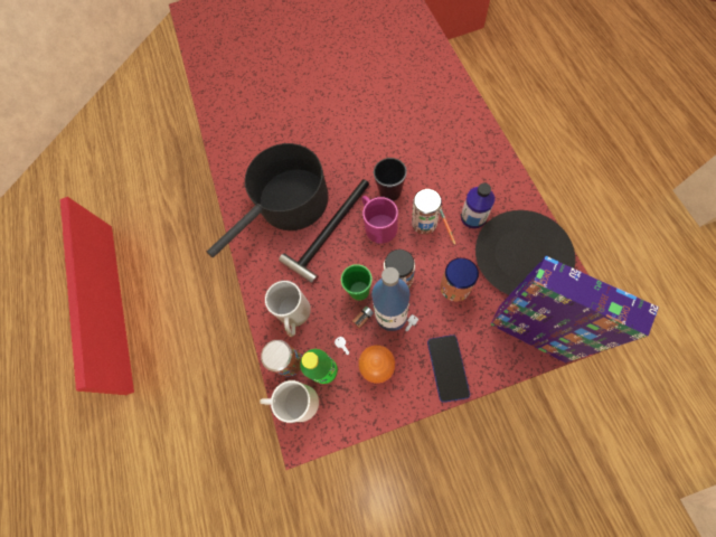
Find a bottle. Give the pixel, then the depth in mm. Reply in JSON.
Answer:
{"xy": [391, 300], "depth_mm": 774}

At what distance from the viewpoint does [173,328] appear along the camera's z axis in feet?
6.34

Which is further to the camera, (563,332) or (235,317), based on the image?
(235,317)

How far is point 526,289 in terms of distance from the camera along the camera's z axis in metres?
0.70

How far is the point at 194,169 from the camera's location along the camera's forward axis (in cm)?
224.4

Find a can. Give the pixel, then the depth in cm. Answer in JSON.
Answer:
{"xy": [459, 279], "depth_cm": 89.2}

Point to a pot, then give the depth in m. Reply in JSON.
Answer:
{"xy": [282, 189], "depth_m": 1.134}

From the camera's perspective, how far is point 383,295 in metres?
0.77

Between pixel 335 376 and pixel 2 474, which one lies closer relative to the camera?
pixel 335 376

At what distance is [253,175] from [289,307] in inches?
14.23

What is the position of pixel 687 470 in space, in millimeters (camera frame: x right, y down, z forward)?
(1269, 778, 1560)

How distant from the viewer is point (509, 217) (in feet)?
3.40

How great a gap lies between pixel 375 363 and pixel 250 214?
46.2cm

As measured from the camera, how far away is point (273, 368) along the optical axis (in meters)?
0.85

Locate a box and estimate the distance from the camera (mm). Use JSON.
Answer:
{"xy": [572, 312], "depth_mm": 683}

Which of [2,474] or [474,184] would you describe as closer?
[474,184]

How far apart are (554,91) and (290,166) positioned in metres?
1.80

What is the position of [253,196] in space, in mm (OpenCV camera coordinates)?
(-275, -190, 1067)

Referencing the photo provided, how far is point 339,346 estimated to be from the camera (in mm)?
970

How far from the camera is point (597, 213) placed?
1.96 metres

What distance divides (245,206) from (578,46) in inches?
88.83
